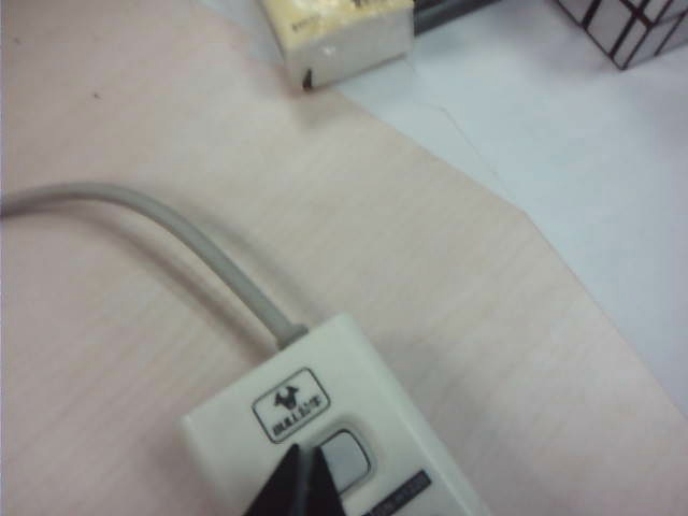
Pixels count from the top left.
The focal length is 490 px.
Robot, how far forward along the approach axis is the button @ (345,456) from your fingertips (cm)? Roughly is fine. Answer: 2
